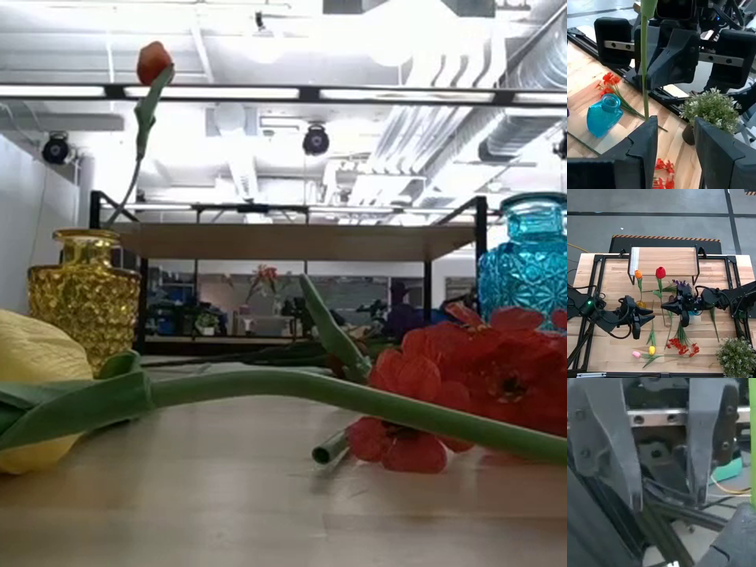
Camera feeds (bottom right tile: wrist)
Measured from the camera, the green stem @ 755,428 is 0.10 metres away.
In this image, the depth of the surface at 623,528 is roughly 2.75 metres.
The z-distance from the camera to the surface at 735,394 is 0.20 metres.
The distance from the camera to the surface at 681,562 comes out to 0.63 metres.
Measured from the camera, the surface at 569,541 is 2.43 metres away.
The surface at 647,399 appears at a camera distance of 0.21 metres.
